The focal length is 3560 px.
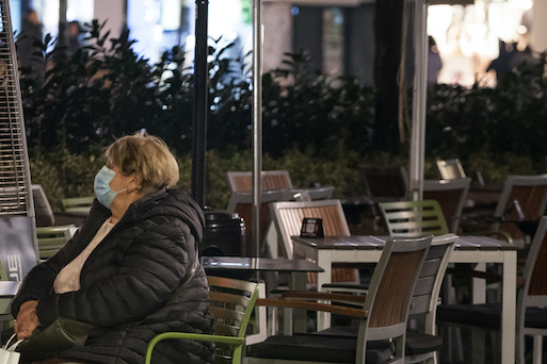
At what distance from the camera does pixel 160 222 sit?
12060 millimetres

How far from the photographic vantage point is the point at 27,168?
1677 cm

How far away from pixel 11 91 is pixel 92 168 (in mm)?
9680

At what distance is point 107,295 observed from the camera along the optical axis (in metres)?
11.9

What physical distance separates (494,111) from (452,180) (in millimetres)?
9552

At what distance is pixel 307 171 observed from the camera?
2975 centimetres

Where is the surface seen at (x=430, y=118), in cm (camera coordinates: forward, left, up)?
(3258, -143, 58)

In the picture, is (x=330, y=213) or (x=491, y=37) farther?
(x=491, y=37)

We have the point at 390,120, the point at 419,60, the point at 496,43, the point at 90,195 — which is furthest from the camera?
the point at 496,43

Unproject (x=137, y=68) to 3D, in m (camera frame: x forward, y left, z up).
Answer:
(28.71, 1.10, 0.91)

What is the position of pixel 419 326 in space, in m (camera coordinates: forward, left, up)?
(16.91, -0.69, -0.69)

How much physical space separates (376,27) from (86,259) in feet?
66.9

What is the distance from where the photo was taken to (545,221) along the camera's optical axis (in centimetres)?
1614

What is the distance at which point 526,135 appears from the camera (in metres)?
32.8

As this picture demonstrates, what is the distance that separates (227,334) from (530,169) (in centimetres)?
1937

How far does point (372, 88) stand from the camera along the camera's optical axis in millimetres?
32556

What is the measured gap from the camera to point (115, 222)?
12.5m

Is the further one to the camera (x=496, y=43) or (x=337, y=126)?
(x=496, y=43)

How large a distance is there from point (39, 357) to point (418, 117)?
8.50 metres

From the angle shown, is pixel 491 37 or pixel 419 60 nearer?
pixel 419 60

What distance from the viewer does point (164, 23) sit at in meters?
67.7

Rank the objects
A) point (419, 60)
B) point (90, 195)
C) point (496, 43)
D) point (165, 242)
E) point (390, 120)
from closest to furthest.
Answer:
point (165, 242)
point (419, 60)
point (90, 195)
point (390, 120)
point (496, 43)

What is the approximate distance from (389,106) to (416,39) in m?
11.0
